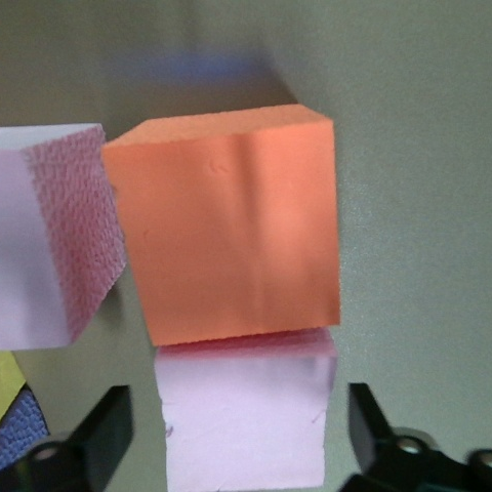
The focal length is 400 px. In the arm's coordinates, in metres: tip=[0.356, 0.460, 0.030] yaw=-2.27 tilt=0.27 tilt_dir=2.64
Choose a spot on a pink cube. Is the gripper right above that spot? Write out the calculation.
Pink cube: pixel (244, 420)
Spot straight below the gripper: (240, 392)
Error right in the image ≈ 0.002 m
Error up in the image ≈ 0.015 m, ignoring height (the point only appears below the landing spot because of the viewpoint)
Image right, in the arm's axes = (cos(yaw), sin(yaw)) = (cos(-2.27), sin(-2.27)) = (-0.644, -0.765)
Image up, in the arm's axes = (-sin(yaw), cos(yaw)) = (0.765, -0.644)
Move = error right × image right + error up × image up = 0.002 × (-0.644, -0.765) + 0.015 × (0.765, -0.644) = (0.010, -0.011) m
Goal = tip + move = (0.356, 0.460) + (0.010, -0.011) = (0.366, 0.449) m
Length of the move = √(0.010² + (-0.011)²) = 0.015 m
Lined up (within 0.02 m)? 0.015 < 0.02, so yes
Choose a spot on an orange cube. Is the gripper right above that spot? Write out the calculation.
Orange cube: pixel (229, 231)
Spot straight below the gripper: (240, 392)
Error right in the image ≈ -0.001 m
Error up in the image ≈ 0.080 m
Image right, in the arm's axes = (cos(yaw), sin(yaw)) = (cos(-2.27), sin(-2.27)) = (-0.644, -0.765)
Image up, in the arm's axes = (-sin(yaw), cos(yaw)) = (0.765, -0.644)
Move = error right × image right + error up × image up = -0.001 × (-0.644, -0.765) + 0.080 × (0.765, -0.644) = (0.062, -0.051) m
Goal = tip + move = (0.356, 0.460) + (0.062, -0.051) = (0.418, 0.409) m
Length of the move = √(0.062² + (-0.051)²) = 0.080 m
Lined up (within 0.02 m)? 0.080 ≥ 0.02, so no
